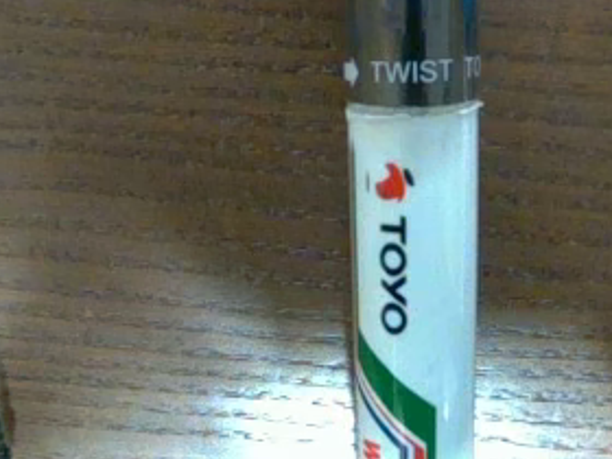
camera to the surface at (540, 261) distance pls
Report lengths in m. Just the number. 0.094
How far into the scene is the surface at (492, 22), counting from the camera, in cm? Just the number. 8.6
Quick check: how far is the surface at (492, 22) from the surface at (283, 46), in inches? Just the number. 1.0
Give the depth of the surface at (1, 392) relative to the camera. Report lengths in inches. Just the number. 4.0
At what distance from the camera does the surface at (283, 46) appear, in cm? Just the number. 8.7
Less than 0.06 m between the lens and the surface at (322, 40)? no
